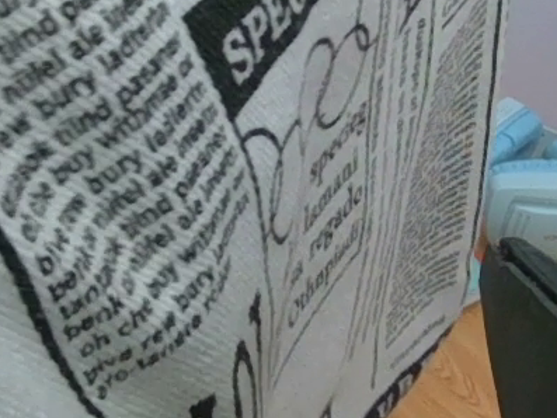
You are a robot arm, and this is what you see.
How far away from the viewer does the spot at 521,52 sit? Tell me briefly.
The depth of the spot at 521,52 is 92.5 cm.

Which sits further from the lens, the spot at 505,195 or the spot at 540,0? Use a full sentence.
When the spot at 540,0 and the spot at 505,195 are compared by camera distance, the farther is the spot at 540,0.

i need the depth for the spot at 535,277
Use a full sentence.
Measured from the camera, the spot at 535,277 is 12.3 cm away.

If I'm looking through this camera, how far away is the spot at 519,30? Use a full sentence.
The spot at 519,30 lies at roughly 92.2 cm from the camera.

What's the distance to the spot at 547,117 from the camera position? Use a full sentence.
In this image, the depth of the spot at 547,117 is roughly 91.9 cm.

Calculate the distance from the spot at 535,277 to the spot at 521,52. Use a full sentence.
The vector from the spot at 535,277 to the spot at 521,52 has a length of 84.8 cm.

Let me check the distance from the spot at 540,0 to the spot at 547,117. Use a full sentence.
The 3D distance between the spot at 540,0 and the spot at 547,117 comes to 11.8 cm.

